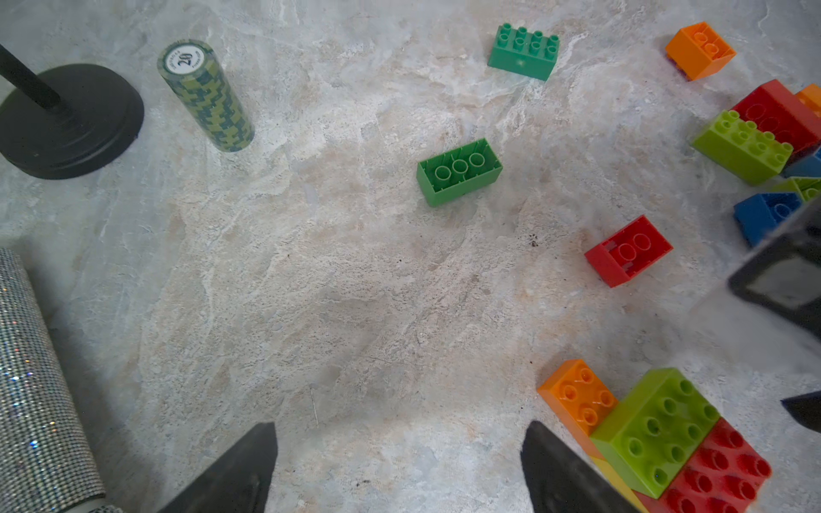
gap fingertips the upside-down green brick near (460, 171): 20.1 centimetres.
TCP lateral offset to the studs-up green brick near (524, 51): Right by 12.3 centimetres.
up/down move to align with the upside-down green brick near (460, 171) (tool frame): Up by 4.7 centimetres.
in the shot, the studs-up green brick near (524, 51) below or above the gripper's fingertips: Above.
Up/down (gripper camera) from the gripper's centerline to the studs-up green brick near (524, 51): Up.
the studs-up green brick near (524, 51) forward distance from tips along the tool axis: 27.9 centimetres.
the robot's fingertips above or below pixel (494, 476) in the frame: Above.
